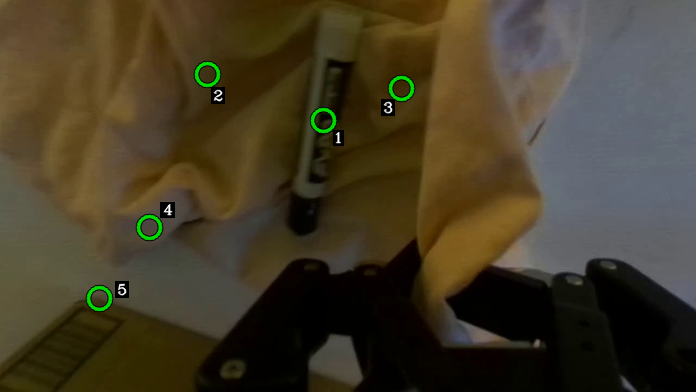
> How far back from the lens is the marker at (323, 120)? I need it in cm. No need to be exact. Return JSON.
{"answer_cm": 20}
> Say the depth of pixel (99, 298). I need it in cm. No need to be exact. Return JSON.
{"answer_cm": 33}
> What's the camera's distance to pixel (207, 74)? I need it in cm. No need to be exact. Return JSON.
{"answer_cm": 19}
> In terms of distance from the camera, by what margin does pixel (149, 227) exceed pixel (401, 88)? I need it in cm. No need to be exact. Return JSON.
{"answer_cm": 4}
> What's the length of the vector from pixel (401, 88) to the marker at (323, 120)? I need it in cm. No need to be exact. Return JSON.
{"answer_cm": 4}
